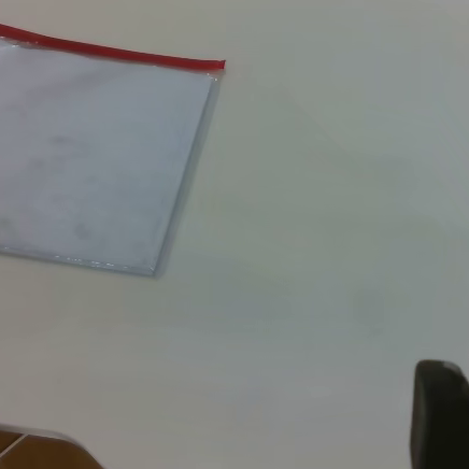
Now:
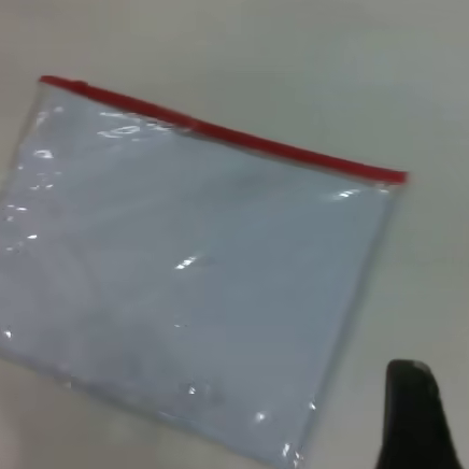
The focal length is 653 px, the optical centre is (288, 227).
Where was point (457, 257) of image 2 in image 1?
[267, 118]
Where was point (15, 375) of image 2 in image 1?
out of view
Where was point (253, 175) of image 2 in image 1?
[94, 74]
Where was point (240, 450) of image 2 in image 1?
[109, 269]
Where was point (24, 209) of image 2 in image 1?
out of view
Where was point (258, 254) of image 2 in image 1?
[107, 129]
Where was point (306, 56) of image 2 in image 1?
out of view
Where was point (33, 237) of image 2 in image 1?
out of view
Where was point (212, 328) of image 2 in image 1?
[73, 186]
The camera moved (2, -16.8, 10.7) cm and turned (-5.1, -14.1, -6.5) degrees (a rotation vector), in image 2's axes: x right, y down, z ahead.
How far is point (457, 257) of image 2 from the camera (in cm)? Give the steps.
In image 1: (267, 118)
Lens distortion: small
With the camera's turn undone = (267, 118) rotated by (5.1, 14.1, 6.5) degrees = (447, 61)
Shift in y = 61 - 257 = -196 px
Pixels from centre = 61 - 227 = -166 px
Depth = (focal length * move down - pixels from centre * move ahead) / shift = (653 * (-16.8) - (-166) * 10.7) / (-196) = (-10970.4 - (-1776.2)) / (-196) = -9194.2 / (-196) = 46.9 cm
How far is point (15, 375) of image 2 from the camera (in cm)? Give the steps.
In image 1: out of view, so can't triangulate
Depth by eye ~ 46.8 cm
